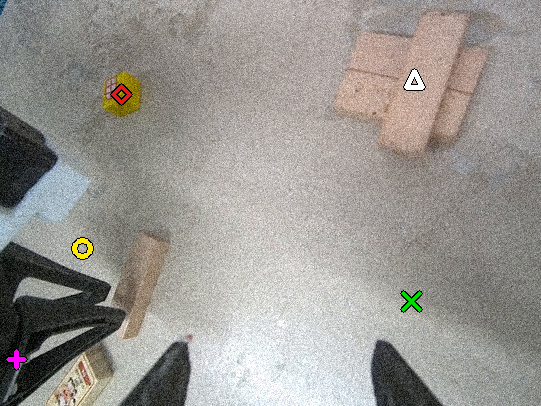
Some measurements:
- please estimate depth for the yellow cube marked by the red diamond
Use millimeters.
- 281mm.
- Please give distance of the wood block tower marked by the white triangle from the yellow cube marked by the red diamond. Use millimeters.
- 248mm.
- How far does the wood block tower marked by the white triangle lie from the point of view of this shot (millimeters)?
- 162mm.
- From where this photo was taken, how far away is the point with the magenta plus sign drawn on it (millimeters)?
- 159mm.
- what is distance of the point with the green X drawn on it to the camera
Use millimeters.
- 172mm.
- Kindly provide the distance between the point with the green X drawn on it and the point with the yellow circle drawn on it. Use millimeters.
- 290mm.
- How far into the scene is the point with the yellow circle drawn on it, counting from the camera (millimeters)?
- 300mm.
